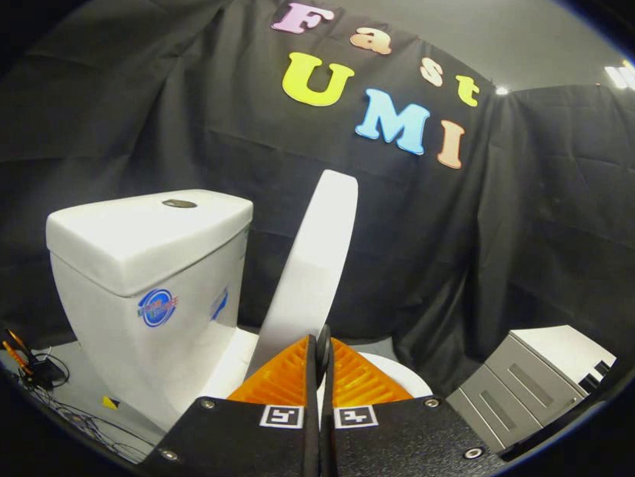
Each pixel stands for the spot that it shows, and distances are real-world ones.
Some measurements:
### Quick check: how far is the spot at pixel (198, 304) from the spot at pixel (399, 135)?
115.9 cm

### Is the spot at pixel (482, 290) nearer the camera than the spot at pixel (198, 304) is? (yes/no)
No

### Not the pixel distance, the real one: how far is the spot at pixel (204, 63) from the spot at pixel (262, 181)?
72.2 cm

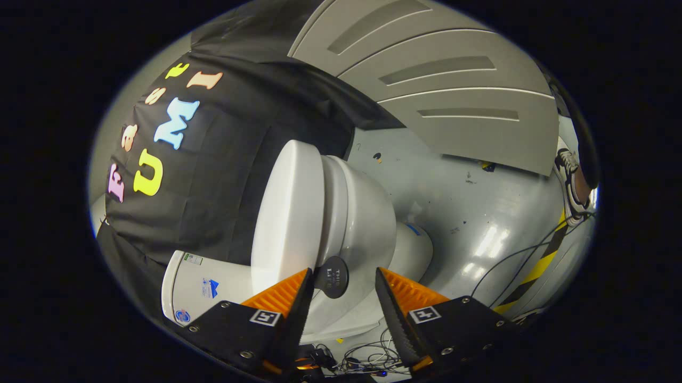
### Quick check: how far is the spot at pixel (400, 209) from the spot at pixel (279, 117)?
86.4 cm

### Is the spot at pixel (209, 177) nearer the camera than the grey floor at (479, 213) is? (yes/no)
No

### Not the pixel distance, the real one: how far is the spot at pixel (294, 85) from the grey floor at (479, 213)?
113.8 cm

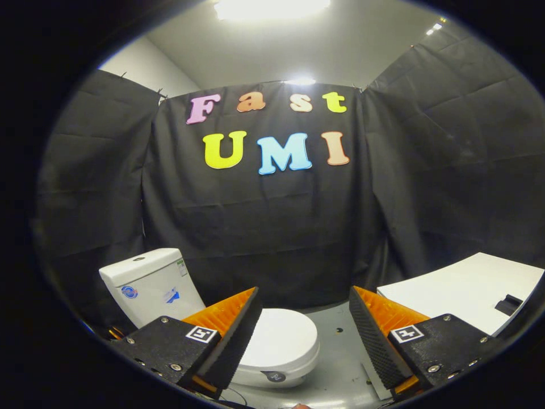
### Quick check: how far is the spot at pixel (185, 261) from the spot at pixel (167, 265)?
69.1 cm

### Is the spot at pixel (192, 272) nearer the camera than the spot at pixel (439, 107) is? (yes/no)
No

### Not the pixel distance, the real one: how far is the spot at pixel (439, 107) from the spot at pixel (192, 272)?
189.5 cm

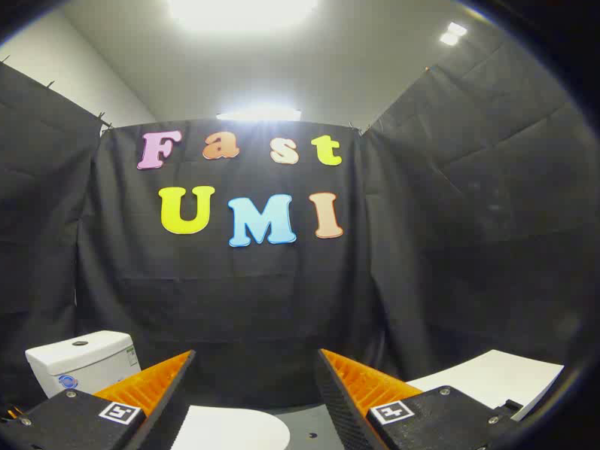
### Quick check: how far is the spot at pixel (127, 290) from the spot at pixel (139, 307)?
12.0 cm

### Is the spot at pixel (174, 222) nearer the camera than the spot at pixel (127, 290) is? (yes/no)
No

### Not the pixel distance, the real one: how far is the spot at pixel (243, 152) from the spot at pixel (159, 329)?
129.2 cm

